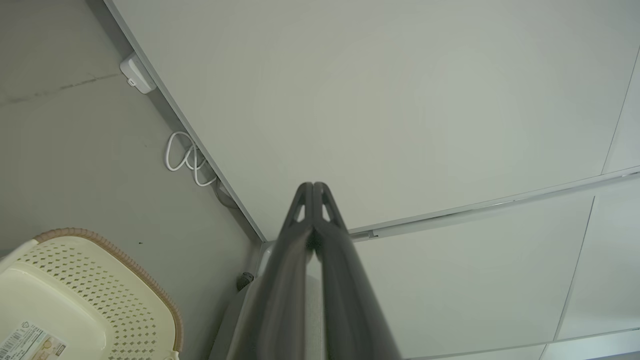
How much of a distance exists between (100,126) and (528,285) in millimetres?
1579

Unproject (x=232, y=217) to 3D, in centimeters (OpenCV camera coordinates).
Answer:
(-33.3, 17.0, 91.8)

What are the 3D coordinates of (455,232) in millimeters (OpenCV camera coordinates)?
(492, 220, 887)

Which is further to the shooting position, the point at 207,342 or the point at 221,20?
the point at 207,342

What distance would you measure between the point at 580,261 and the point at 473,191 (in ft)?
2.029

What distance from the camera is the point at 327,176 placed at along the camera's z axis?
2.586 feet

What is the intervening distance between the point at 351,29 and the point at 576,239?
1092 millimetres

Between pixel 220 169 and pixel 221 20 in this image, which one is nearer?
pixel 221 20

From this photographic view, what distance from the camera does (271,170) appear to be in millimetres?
788

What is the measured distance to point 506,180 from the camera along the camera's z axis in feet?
2.505

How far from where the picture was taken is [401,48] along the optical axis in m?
0.581

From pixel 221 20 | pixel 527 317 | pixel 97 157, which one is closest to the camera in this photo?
pixel 97 157

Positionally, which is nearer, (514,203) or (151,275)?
(151,275)

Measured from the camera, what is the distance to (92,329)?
0.402 metres

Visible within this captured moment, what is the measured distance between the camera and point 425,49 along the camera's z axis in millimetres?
580

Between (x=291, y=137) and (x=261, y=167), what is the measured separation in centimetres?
14.9

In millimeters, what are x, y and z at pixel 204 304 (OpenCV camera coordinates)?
(-332, 375, 683)

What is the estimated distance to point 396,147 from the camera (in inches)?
28.46

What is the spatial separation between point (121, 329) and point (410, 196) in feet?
2.614

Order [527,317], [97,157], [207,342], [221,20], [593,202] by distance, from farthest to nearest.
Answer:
[527,317] > [593,202] > [207,342] > [221,20] > [97,157]

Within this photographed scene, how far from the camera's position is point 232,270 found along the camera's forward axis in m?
0.839

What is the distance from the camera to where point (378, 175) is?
779 millimetres

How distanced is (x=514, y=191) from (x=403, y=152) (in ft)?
1.343
